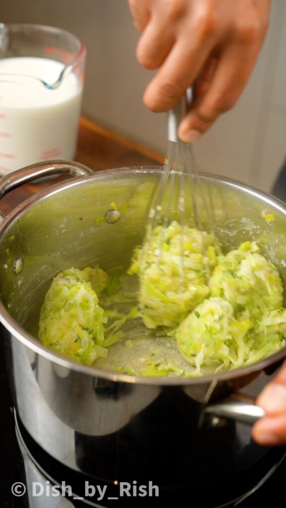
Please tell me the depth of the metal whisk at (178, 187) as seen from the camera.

0.763 meters

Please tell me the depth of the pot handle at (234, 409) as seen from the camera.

0.550 meters

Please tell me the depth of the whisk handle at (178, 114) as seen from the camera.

0.582 meters

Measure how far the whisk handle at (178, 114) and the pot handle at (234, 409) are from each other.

0.208 meters

